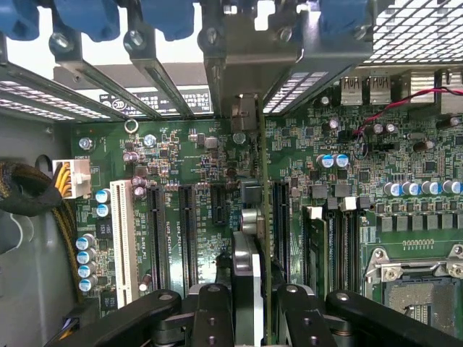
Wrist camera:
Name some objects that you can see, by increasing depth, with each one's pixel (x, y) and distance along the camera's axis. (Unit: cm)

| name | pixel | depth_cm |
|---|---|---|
| blue plastic clip | [99, 19] | 6.7 |
| blue plastic clip | [175, 18] | 6.9 |
| blue plastic clip | [337, 16] | 6.9 |
| metal slot bracket | [139, 40] | 7.7 |
| black cable bundle | [25, 190] | 13.6 |
| white power connector | [79, 169] | 17.1 |
| green computer motherboard | [330, 202] | 17.4 |
| white expansion slot | [122, 212] | 17.6 |
| black memory slot | [330, 217] | 17.9 |
| black expansion slot | [281, 190] | 18.1 |
| black expansion slot | [218, 191] | 18.6 |
| black expansion slot | [187, 211] | 18.7 |
| black expansion slot | [160, 279] | 18.8 |
| black memory slot | [341, 251] | 18.9 |
| black memory slot | [305, 249] | 19.0 |

